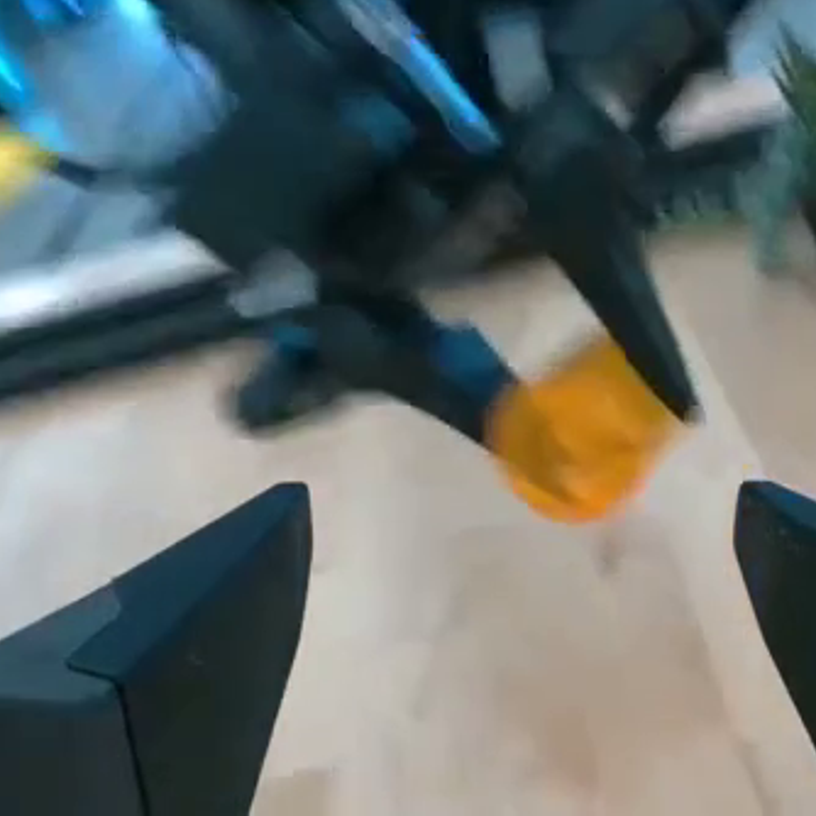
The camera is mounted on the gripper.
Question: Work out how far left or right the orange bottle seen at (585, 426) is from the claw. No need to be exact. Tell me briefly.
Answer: Estimate: 24 mm right.

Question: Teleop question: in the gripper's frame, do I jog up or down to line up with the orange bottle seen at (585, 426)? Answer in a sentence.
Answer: It's down.

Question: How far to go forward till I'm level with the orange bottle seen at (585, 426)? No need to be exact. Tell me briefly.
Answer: Approximately 99 mm.

